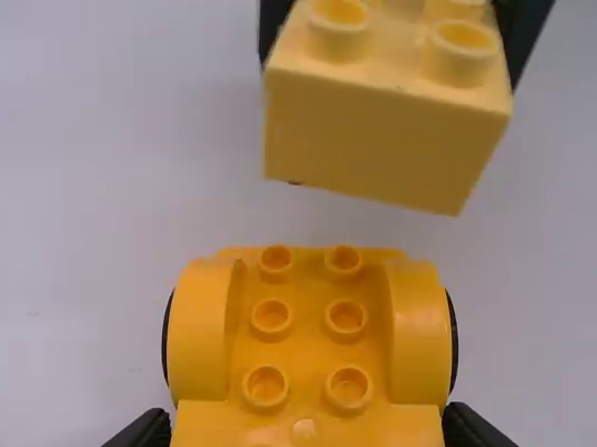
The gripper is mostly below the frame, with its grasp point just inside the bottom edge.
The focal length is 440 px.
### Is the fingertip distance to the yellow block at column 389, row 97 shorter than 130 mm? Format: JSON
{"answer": true}

